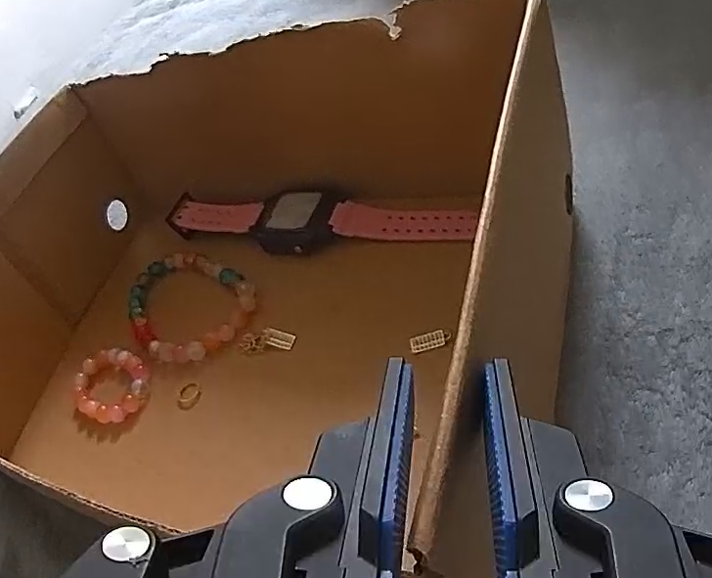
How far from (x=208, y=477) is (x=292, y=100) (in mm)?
179

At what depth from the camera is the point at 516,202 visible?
0.15 meters

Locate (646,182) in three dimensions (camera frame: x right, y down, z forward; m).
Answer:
(0.139, -0.050, 0.260)

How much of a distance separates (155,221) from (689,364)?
317 mm

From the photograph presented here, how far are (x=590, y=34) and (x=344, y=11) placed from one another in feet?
0.75

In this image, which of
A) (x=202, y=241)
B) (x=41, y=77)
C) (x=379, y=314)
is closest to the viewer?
(x=379, y=314)

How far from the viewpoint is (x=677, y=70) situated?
29.5 centimetres

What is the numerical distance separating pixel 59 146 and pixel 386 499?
32.1 centimetres

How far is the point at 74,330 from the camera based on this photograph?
339mm

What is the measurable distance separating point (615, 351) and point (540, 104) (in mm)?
102

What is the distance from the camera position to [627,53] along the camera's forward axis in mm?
318

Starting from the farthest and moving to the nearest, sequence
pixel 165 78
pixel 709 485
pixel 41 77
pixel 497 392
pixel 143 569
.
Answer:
pixel 41 77
pixel 165 78
pixel 709 485
pixel 497 392
pixel 143 569

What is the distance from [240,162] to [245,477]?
16.8cm

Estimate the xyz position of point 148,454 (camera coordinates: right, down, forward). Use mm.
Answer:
(-101, 79, 267)

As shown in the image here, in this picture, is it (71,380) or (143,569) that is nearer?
(143,569)

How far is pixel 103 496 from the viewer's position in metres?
0.26

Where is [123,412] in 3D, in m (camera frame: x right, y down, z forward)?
(-0.119, 0.063, 0.285)

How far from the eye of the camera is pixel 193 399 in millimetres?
276

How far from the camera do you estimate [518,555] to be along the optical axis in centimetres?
7.3

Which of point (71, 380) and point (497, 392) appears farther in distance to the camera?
point (71, 380)

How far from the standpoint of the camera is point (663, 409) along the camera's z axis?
197 mm

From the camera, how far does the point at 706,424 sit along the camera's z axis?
7.32 inches

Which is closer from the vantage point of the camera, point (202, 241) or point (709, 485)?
point (709, 485)
